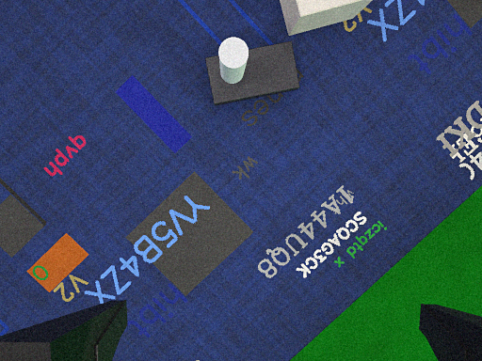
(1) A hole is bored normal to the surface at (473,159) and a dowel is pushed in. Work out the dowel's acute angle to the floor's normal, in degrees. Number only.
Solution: 0
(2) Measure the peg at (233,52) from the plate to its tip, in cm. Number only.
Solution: 6.8
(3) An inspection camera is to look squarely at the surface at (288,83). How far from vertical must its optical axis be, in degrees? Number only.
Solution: 1
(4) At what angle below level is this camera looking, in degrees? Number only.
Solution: 83
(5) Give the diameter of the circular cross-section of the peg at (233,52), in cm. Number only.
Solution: 1.7
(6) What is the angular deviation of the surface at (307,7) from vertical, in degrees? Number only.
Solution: 90
